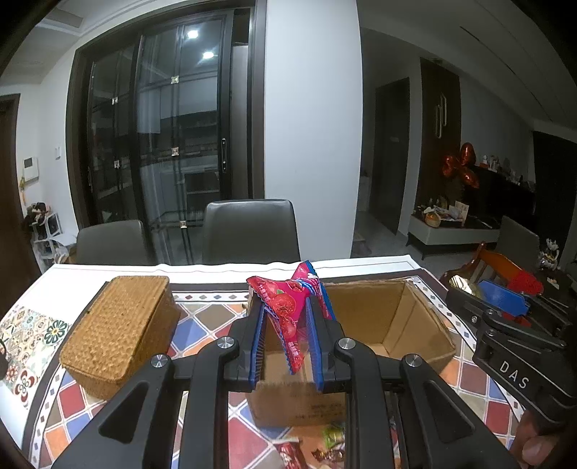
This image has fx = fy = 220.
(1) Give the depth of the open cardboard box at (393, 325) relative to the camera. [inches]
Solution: Around 12.8 inches.
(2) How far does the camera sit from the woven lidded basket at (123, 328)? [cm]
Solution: Around 26.6 centimeters.
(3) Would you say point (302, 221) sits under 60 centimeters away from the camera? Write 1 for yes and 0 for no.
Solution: 0
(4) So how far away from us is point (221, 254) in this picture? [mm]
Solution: Around 876 millimeters.
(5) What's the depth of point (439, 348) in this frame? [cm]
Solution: Around 20.2 centimeters.
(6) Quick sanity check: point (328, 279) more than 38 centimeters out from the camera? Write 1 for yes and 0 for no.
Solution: 1
